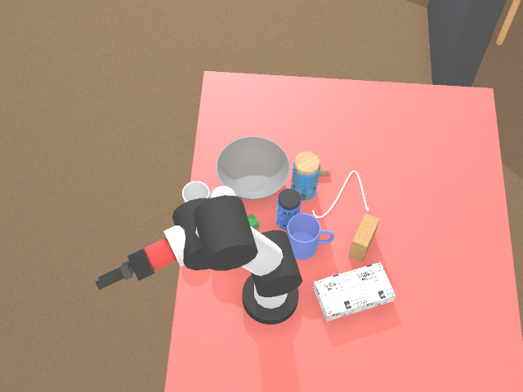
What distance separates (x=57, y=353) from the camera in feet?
8.47

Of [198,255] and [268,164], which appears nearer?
[198,255]

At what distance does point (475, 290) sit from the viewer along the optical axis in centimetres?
191.5

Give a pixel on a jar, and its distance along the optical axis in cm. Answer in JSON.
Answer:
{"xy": [287, 207], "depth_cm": 188.6}

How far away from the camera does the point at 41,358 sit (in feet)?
8.44

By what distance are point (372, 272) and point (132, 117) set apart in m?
1.51

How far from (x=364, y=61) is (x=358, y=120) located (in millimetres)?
1149

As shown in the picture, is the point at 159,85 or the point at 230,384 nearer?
the point at 230,384

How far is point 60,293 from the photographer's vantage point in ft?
8.83

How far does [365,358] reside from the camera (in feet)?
5.97

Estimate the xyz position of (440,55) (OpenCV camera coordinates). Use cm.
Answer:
(70.9, -55.4, 306.0)

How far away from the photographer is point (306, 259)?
194.7 cm

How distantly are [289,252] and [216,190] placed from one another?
0.30 metres

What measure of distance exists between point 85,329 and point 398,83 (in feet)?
4.33

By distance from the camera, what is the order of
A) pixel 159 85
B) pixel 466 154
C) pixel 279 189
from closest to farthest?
pixel 279 189
pixel 466 154
pixel 159 85

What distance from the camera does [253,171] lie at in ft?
6.79

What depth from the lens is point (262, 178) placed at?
81.14 inches

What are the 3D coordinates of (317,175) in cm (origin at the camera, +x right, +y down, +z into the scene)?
(14.1, -5.0, 194.7)
